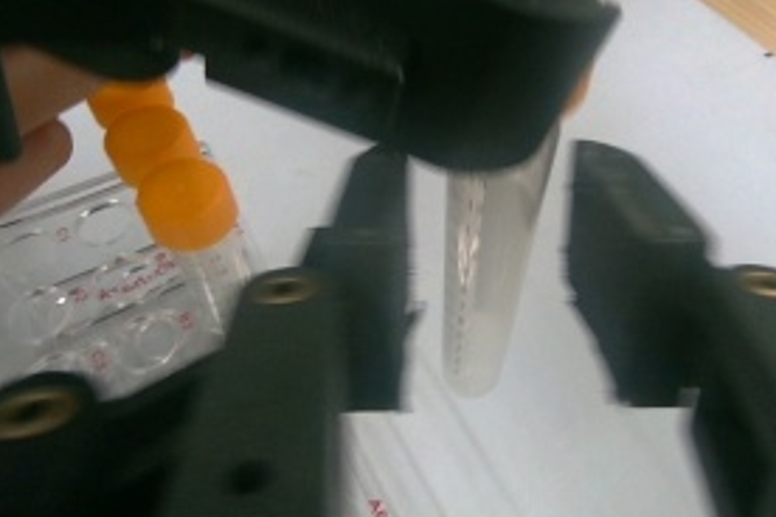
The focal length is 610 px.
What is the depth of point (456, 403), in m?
0.236
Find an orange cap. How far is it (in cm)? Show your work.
Pixel: (184, 192)
Edges: (167, 164), (209, 247)
Size in pixels = sqrt((209 - 167)^2 + (247 - 164)^2) = 93 px
Real size ≈ 2.2 cm
Depth = focal length * real size / size in pixels = 610 * 2.2 / 93 = 14.4 cm
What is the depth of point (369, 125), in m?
0.064
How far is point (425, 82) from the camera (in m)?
0.061
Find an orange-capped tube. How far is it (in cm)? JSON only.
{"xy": [125, 102], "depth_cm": 15.4}
